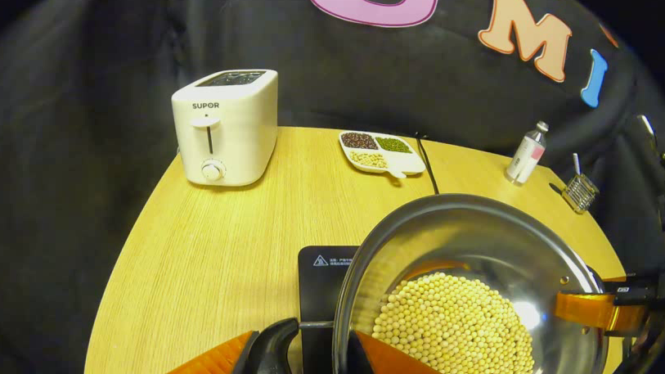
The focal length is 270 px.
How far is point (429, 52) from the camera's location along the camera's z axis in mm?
501

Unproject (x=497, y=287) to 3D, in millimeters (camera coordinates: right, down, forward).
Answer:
(170, 103, 206)

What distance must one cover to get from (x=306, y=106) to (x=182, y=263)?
48.4cm

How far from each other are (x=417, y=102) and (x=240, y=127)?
0.46m

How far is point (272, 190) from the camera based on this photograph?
0.37 meters

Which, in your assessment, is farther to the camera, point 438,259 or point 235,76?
point 235,76

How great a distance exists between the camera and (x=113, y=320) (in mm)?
160

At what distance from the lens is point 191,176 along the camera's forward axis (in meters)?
0.34

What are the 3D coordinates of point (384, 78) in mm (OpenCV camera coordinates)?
(125, -290, 555)

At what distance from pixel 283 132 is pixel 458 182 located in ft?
1.24

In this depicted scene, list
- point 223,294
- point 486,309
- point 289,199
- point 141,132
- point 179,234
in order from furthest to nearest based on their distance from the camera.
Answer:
point 141,132 > point 289,199 > point 179,234 > point 223,294 > point 486,309

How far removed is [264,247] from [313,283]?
0.340 feet

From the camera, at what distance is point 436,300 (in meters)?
0.19

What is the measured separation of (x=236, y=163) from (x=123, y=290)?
0.23m

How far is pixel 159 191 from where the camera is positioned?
33.6 centimetres

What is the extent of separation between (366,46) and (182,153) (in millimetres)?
453

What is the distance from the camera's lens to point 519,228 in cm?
19.3

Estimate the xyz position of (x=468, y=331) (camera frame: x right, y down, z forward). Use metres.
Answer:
(0.119, 0.129, 0.166)

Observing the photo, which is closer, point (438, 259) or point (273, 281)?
point (438, 259)

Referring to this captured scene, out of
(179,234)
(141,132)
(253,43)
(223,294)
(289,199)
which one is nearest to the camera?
(223,294)

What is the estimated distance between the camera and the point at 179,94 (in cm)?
26.5

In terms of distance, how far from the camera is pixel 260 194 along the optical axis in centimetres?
36.2
